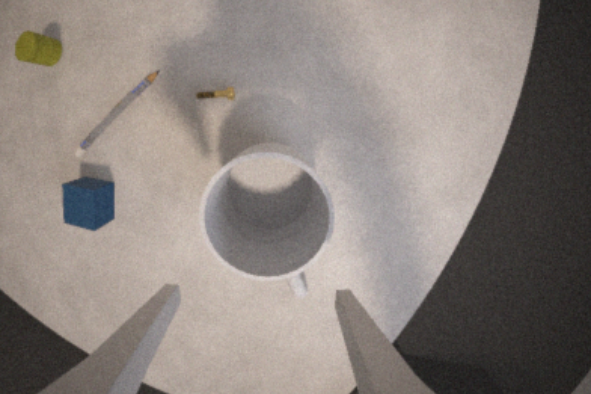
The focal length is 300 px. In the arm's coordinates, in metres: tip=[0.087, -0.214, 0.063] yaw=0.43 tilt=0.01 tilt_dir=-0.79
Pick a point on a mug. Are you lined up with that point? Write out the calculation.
Mug: at (267, 215)
Going straight down, the gripper lands at: (265, 217)
Gap right in the picture ≈ 0.001 m
Gap up in the picture ≈ 0.003 m
Picture right, in the arm's axes = (cos(yaw), sin(yaw)) = (cos(0.43), sin(0.43)) = (0.909, 0.417)
Picture up, in the arm's axes = (-sin(yaw), cos(yaw)) = (-0.417, 0.909)
Move = gap right × picture right + gap up × picture up = 0.001 × (0.909, 0.417) + 0.003 × (-0.417, 0.909) = (0.000, 0.003) m
New position = tip + move = (0.087, -0.214) + (0.000, 0.003) = (0.087, -0.211) m
Length of the move = √(0.000² + 0.003²) = 0.003 m
Lined up (within 0.02 m)? 0.003 < 0.02, so yes
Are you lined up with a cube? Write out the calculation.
Cube: at (88, 203)
Going straight down, the gripper lands at: (265, 217)
Gap right in the picture ≈ -0.154 m
Gap up in the picture ≈ 0.017 m
Picture right, in the arm's axes = (cos(yaw), sin(yaw)) = (cos(0.43), sin(0.43)) = (0.909, 0.417)
Picture up, in the arm's axes = (-sin(yaw), cos(yaw)) = (-0.417, 0.909)
Move = gap right × picture right + gap up × picture up = -0.154 × (0.909, 0.417) + 0.017 × (-0.417, 0.909) = (-0.147, -0.049) m
New position = tip + move = (0.087, -0.214) + (-0.147, -0.049) = (-0.060, -0.263) m
Length of the move = √((-0.147)² + (-0.049)²) = 0.155 m
Lined up (within 0.02 m)? 0.155 ≥ 0.02, so no
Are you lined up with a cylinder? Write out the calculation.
Cylinder: at (38, 49)
Going straight down, the gripper lands at: (265, 217)
Gap right in the picture ≈ -0.214 m
Gap up in the picture ≈ 0.160 m
Picture right, in the arm's axes = (cos(yaw), sin(yaw)) = (cos(0.43), sin(0.43)) = (0.909, 0.417)
Picture up, in the arm's axes = (-sin(yaw), cos(yaw)) = (-0.417, 0.909)
Move = gap right × picture right + gap up × picture up = -0.214 × (0.909, 0.417) + 0.160 × (-0.417, 0.909) = (-0.261, 0.056) m
New position = tip + move = (0.087, -0.214) + (-0.261, 0.056) = (-0.174, -0.158) m
Length of the move = √((-0.261)² + 0.056²) = 0.267 m
Lined up (within 0.02 m)? 0.267 ≥ 0.02, so no
